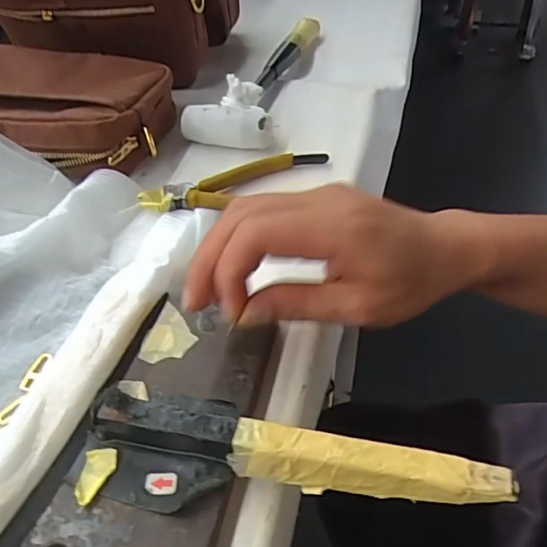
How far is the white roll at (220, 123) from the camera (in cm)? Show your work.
Endpoints: (180, 123), (272, 129)
Physical size ≈ 7.9 cm
Apparent size = √((272 − 180)² + (129 − 123)²) = 92 px
Focal length ≈ 510 px
Depth = focal length × physical size ÷ apparent size = 510 × 7.9 ÷ 92 = 43.8 cm
